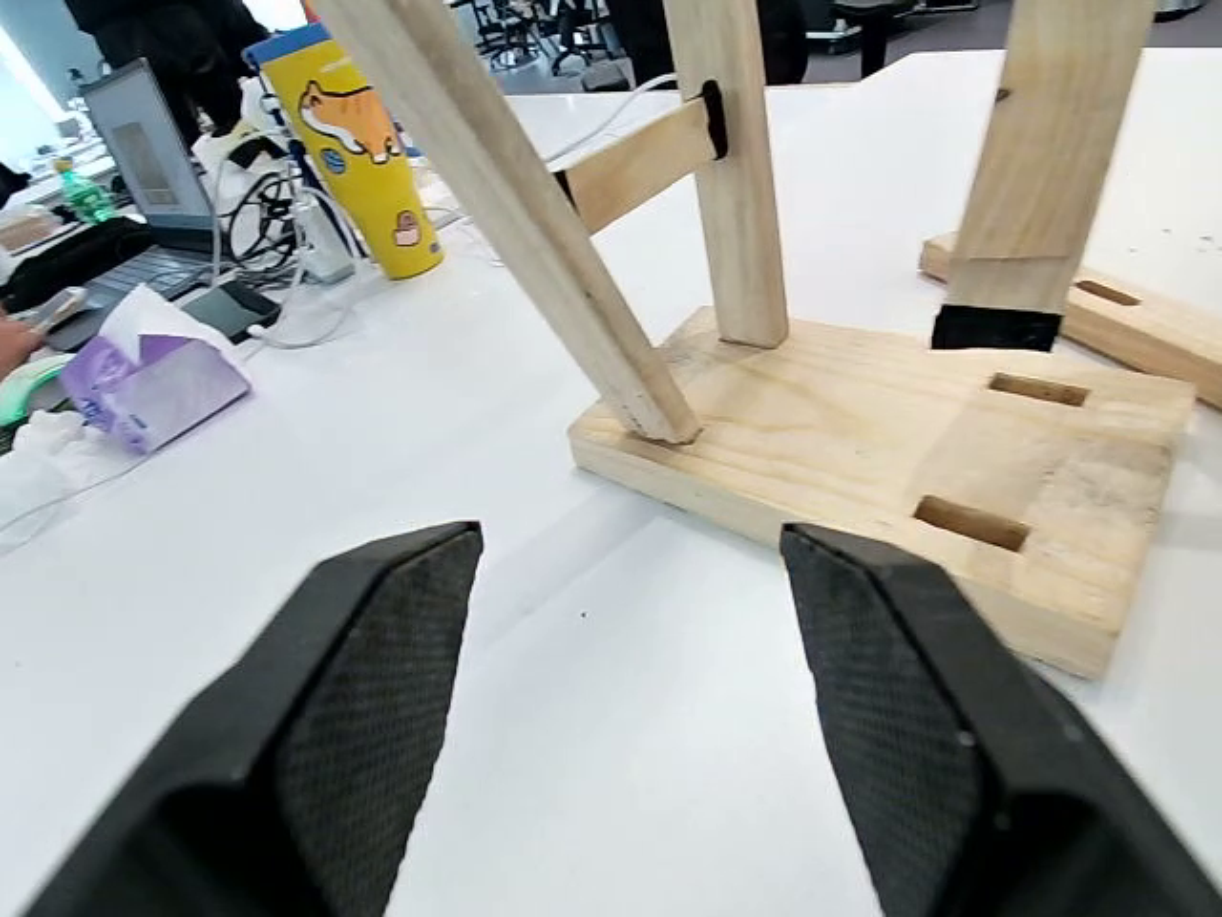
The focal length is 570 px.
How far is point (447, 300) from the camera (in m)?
0.535
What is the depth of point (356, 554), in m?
0.076
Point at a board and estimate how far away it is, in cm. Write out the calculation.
Pixel: (898, 447)
Edges: (663, 343), (1153, 538)
Span in pixels = √((1153 - 663)² + (538 - 343)²) = 527 px
Physical span ≈ 23.2 cm
Depth = focal length × physical span / span in pixels = 570 × 23.2 / 527 = 25.1 cm
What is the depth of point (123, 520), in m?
0.397
